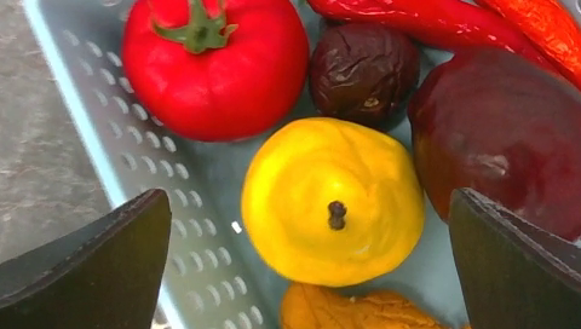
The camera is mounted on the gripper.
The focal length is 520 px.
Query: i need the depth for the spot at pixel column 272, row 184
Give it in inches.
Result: 7.6 in.
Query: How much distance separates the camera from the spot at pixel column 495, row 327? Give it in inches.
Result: 4.4 in.
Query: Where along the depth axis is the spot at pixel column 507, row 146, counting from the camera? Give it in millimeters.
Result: 175 mm.
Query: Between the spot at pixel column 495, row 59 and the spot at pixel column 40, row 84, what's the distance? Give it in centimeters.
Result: 24.1 cm.
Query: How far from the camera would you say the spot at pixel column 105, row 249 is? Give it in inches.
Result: 4.2 in.
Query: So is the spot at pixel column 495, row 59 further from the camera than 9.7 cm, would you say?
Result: Yes.
